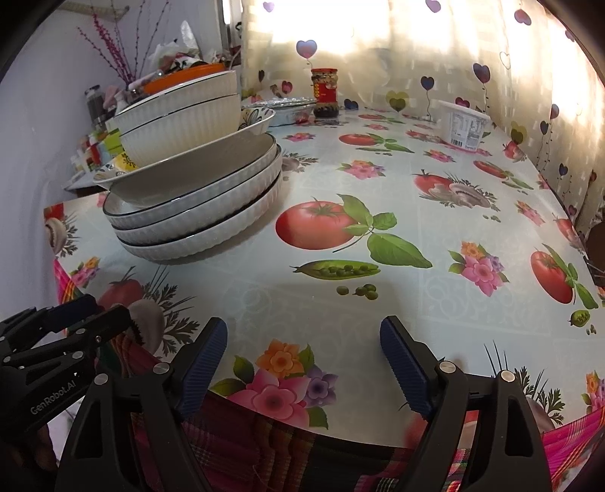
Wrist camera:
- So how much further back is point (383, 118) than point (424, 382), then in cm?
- ~44.8 cm.
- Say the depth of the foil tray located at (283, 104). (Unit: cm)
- ~39.5 cm.
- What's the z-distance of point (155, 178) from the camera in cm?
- ~11.2 cm.
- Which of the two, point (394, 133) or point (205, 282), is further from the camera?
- Point (394, 133).
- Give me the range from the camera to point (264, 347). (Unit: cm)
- ~11.9 cm.
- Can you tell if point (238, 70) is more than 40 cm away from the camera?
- Yes.
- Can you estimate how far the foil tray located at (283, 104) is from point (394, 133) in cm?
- ~23.0 cm.
